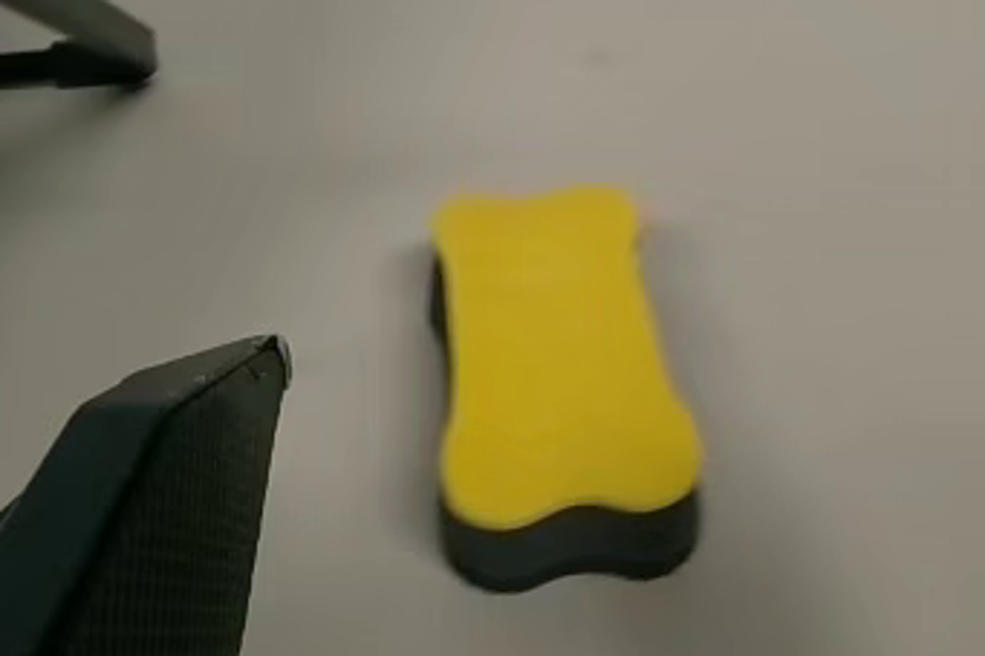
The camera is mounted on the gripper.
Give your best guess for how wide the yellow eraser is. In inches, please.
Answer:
1.3 inches
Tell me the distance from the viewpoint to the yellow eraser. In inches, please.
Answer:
6.7 inches
